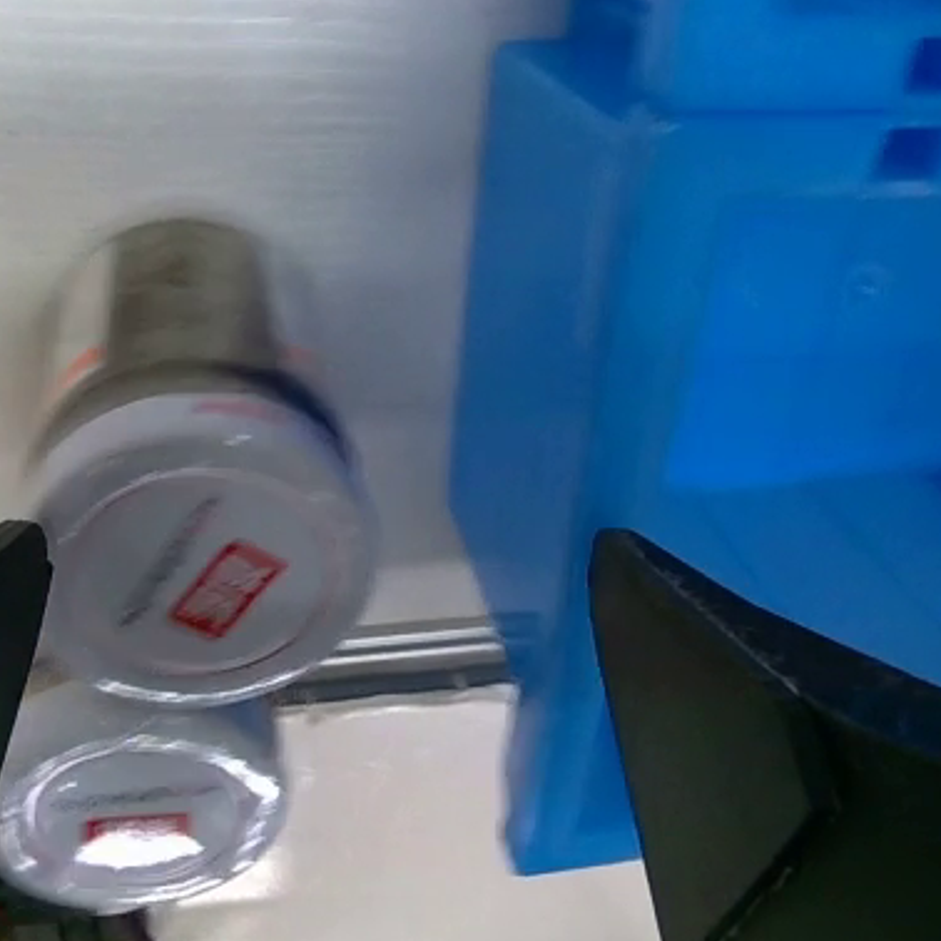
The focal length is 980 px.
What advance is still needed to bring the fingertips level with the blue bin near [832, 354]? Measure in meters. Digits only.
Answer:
0.112
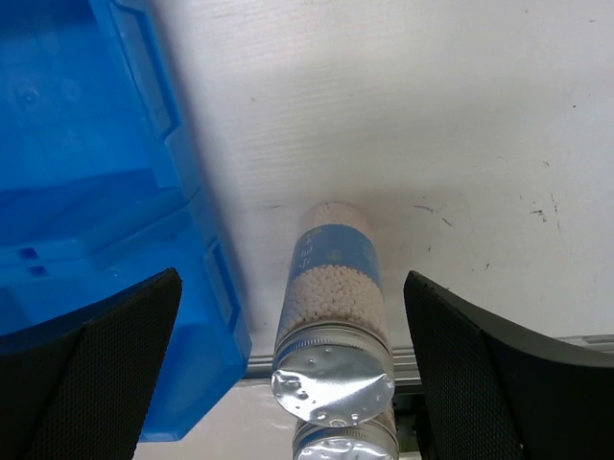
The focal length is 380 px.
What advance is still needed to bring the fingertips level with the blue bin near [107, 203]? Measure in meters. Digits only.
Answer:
0.076
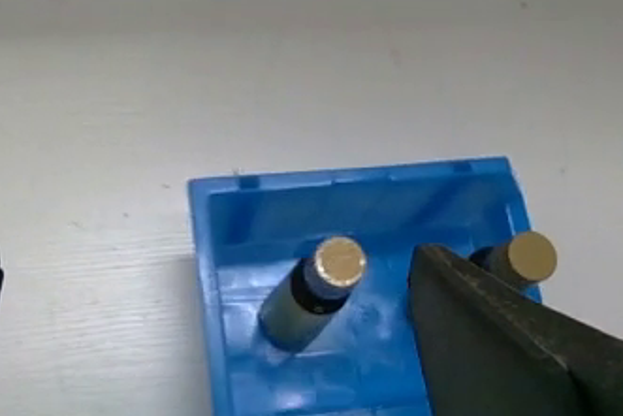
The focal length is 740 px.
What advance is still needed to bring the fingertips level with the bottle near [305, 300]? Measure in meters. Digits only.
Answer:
0.129
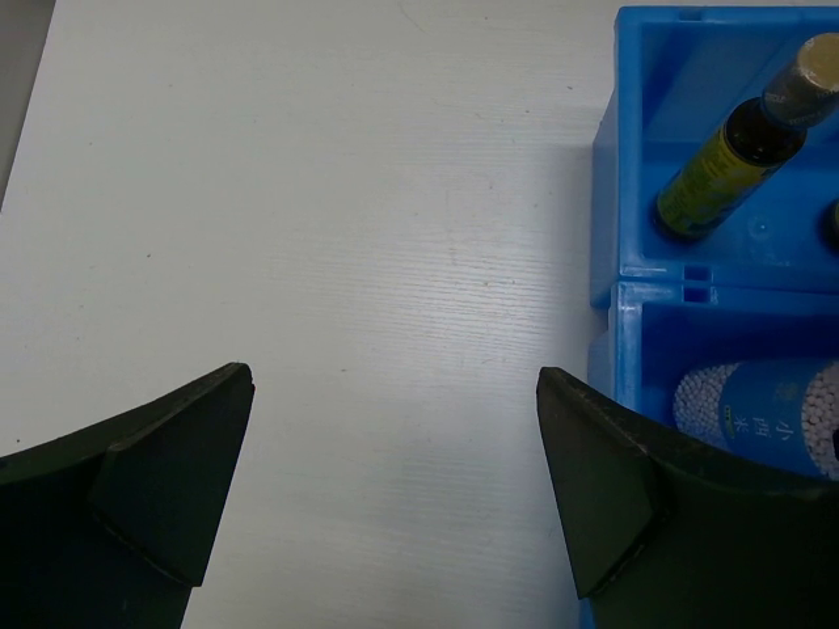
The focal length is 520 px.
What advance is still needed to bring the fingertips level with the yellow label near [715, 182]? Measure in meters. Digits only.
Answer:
0.154
